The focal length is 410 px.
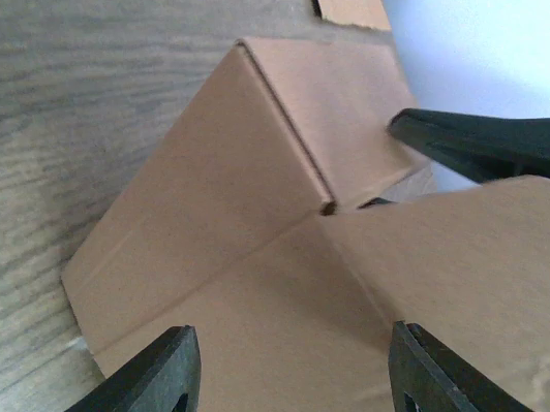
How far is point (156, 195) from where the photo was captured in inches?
5.61

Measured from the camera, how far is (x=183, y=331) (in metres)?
0.088

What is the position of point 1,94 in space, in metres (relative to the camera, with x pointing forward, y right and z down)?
(0.215, -0.143, -0.058)

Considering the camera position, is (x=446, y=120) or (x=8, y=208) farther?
(x=8, y=208)

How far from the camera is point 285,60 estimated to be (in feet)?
0.370

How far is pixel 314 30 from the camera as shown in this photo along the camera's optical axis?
1.495 ft

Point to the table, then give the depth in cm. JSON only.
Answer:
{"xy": [52, 73], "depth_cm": 23.6}

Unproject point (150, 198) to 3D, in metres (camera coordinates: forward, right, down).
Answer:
(0.146, -0.044, -0.003)

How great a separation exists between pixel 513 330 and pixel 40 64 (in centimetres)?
25.8

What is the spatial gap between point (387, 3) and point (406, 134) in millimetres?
634

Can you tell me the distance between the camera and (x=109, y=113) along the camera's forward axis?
258 millimetres

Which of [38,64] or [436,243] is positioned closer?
[436,243]

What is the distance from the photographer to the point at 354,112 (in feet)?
0.424

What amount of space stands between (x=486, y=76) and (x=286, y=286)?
65.1 centimetres

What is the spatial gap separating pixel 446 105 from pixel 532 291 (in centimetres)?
65.6

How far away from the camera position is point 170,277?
0.150m

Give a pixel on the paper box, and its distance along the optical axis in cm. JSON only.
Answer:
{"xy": [227, 209], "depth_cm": 12.1}

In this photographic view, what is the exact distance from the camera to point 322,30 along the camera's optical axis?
468 mm
